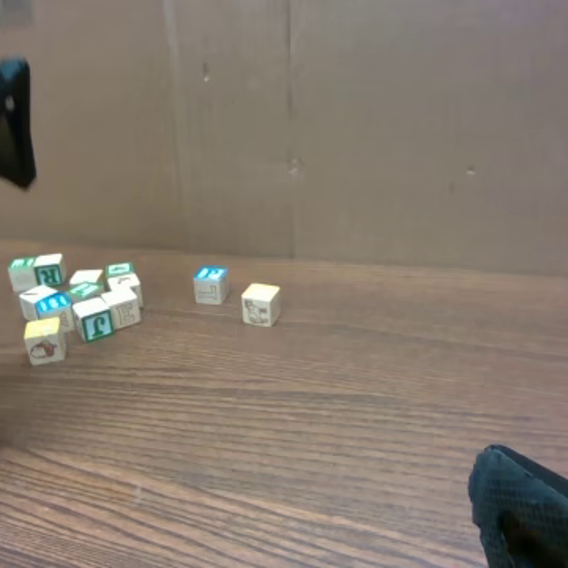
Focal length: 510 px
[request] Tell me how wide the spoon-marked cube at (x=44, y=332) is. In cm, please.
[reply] 3.5 centimetres
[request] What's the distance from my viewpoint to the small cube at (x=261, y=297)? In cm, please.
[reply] 49.2 centimetres
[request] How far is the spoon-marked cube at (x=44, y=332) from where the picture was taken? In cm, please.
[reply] 46.3 centimetres
